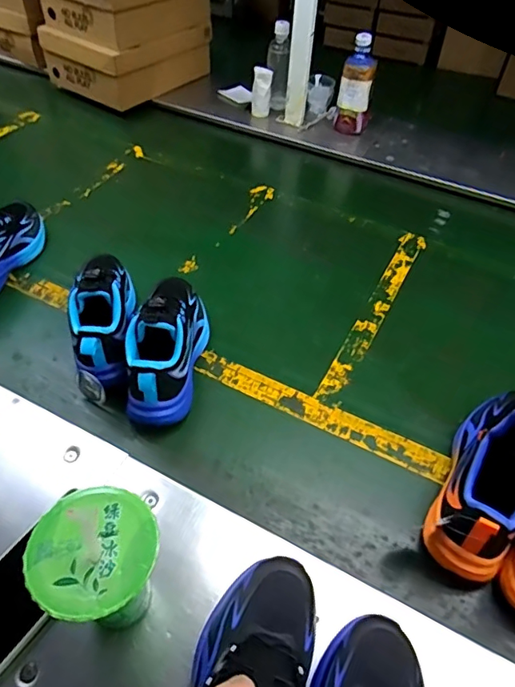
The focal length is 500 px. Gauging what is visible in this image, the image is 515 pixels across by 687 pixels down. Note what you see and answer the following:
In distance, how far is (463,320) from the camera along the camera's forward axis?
760 mm

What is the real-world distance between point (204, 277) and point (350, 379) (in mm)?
293

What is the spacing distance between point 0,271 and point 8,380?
194mm

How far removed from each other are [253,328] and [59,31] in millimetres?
875

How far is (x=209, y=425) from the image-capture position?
24.20 inches

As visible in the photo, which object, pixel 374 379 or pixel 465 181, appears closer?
pixel 374 379

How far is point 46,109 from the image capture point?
1.29 metres

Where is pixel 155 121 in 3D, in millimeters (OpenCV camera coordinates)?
(-242, -527, 1195)

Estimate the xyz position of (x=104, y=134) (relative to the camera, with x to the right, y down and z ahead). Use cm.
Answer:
(-35.1, -47.8, 115.4)

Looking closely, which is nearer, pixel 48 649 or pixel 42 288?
pixel 48 649

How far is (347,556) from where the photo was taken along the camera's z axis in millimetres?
519

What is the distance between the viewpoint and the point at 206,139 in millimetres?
1211

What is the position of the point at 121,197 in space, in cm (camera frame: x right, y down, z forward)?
(-26.4, -28.4, 97.9)

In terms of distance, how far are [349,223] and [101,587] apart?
2.443ft

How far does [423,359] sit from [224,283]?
325 mm

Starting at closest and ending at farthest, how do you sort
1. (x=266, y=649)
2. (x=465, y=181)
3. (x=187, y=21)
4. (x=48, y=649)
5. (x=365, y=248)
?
1. (x=266, y=649)
2. (x=48, y=649)
3. (x=365, y=248)
4. (x=465, y=181)
5. (x=187, y=21)

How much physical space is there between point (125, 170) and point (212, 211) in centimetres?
20.4

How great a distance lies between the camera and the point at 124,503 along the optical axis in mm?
396

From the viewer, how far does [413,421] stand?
639mm

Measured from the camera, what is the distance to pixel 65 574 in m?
0.36

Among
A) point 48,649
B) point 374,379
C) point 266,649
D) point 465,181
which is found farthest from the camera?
point 465,181

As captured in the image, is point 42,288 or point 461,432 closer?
point 461,432

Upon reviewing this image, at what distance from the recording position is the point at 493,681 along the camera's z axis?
0.45 metres
